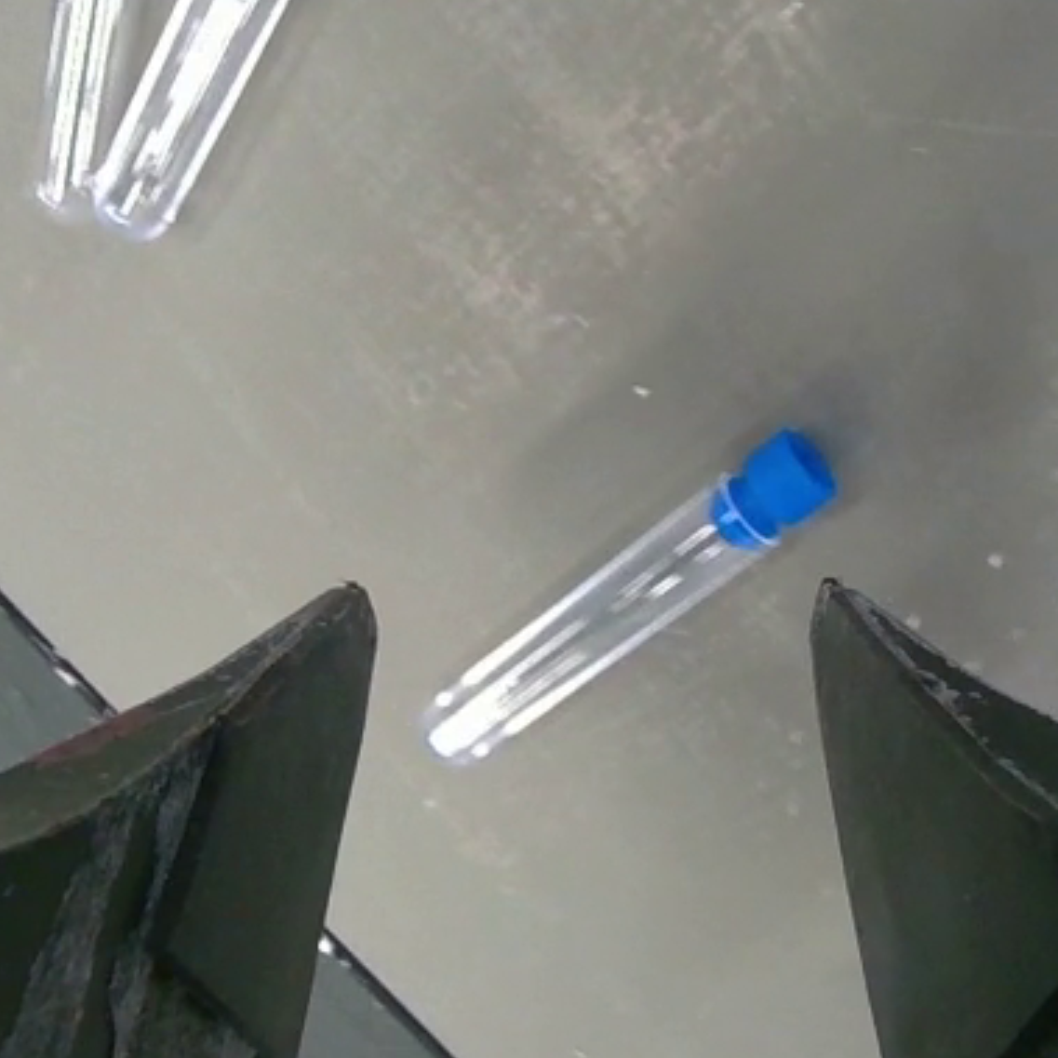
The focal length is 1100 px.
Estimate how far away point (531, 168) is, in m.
0.165
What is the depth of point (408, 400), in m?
0.182
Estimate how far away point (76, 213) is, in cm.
18.5
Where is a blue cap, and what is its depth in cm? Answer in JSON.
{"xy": [783, 484], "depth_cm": 16.1}
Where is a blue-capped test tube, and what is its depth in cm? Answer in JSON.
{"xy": [721, 531], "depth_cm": 16.7}
